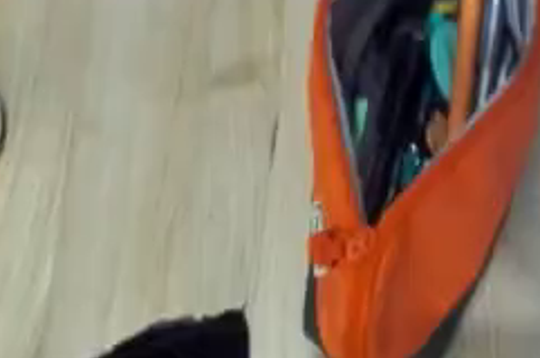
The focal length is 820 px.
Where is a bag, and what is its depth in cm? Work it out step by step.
Position in the image: (435, 21)
Endpoints: (312, 131), (521, 167)
Size in the image = sqrt((521 - 312)^2 + (167 - 131)^2) = 212 px
Actual size: about 10.2 cm
Depth = focal length * actual size / size in the image = 820 * 10.2 / 212 = 39.5 cm
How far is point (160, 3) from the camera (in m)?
0.523
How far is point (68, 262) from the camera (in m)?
0.512
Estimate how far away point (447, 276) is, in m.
0.394
